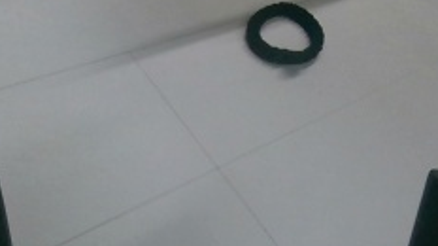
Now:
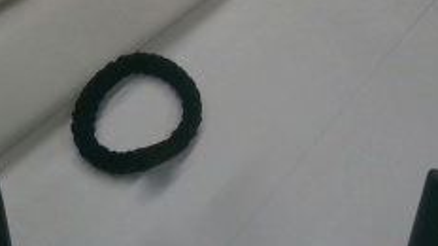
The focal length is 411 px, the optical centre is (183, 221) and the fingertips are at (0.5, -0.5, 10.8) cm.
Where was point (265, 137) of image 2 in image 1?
[356, 72]
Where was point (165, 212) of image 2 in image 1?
[291, 88]
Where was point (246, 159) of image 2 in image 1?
[343, 79]
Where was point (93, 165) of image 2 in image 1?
[254, 52]
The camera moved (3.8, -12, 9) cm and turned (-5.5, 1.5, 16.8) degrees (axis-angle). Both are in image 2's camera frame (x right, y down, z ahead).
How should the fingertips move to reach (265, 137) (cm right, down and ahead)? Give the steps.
Match in image 1: (356, 72)
Lens distortion: small
Corrected for the turn = (356, 72) rotated by (5.5, -1.5, -16.8) degrees = (293, -17)
Parallax in y = -17 - 137 = -154 px
Pixels from centre = -17 - 221 = -238 px
Depth = (focal length * move down - pixels from centre * move ahead) / parallax = (411 * (-12) - (-238) * 9) / (-154) = (-4932 - (-2142)) / (-154) = -2790 / (-154) = 18.1 cm
Right of the camera = (x - centre x) * depth / focal length = (265 - 183) * 18.1 / 411 = 3.6 cm
Down from the camera = (y - centre y) * depth / focal length = (137 - 221) * 18.1 / 411 = -3.7 cm
From the fingertips = (right, down, depth) - fingertips = (3.6, -3.7, 18.1) - (0.5, -0.5, 10.8) = (3.1, -3.2, 7.3) cm
If I closed now, would that point be between the fingertips? no
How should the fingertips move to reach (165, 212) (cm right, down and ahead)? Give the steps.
Match in image 1: (291, 88)
Lens distortion: small
Corrected for the turn = (291, 88) rotated by (5.5, -1.5, -16.8) degrees = (234, 19)
Parallax in y = 19 - 212 = -193 px
Pixels from centre = 19 - 221 = -202 px
Depth = (focal length * move down - pixels from centre * move ahead) / parallax = (411 * (-12) - (-202) * 9) / (-193) = (-4932 - (-1818)) / (-193) = -3114 / (-193) = 16.1 cm
Right of the camera = (x - centre x) * depth / focal length = (165 - 183) * 16.1 / 411 = -0.7 cm
Down from the camera = (y - centre y) * depth / focal length = (212 - 221) * 16.1 / 411 = -0.4 cm
From the fingertips = (right, down, depth) - fingertips = (-0.7, -0.4, 16.1) - (0.5, -0.5, 10.8) = (-1.2, 0.1, 5.3) cm
If I closed now, would that point be between the fingertips? no
